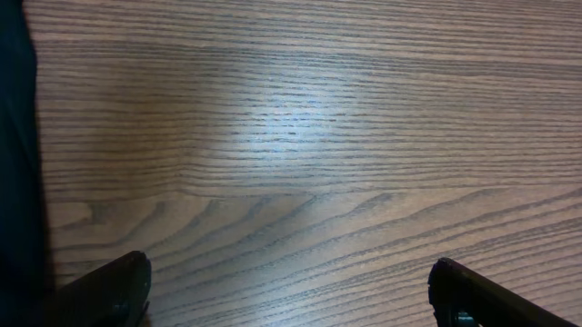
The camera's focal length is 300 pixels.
Q1. What's the lateral misalignment of the large black garment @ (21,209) relative to the jaws? [cm]
A1. Left by 13.7 centimetres

Q2. Tell me the distance from the viewpoint to the large black garment. [cm]
A2. 14.9 centimetres

